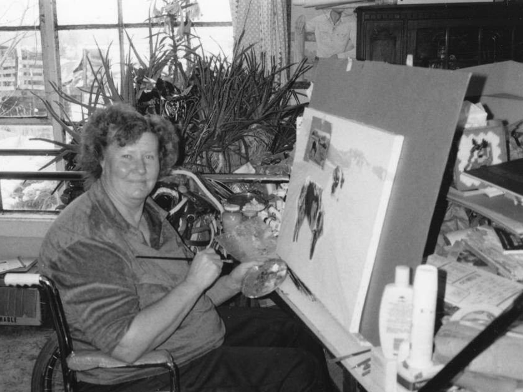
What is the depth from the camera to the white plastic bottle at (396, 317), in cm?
109.1
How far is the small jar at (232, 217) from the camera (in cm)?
189.0
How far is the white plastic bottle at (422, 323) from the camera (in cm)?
104.4
